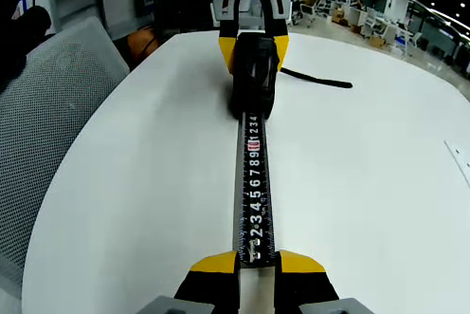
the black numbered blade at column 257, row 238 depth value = 12.6cm
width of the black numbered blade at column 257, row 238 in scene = 2.4cm
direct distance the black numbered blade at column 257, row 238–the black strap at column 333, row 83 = 27.6cm
